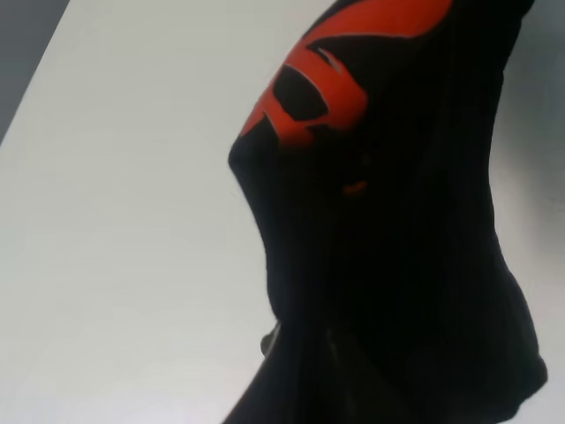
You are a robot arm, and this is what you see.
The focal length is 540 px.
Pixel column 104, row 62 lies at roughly 524 mm from the camera.
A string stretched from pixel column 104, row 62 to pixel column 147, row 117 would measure 74 mm.
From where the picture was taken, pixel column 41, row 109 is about 540 mm away.
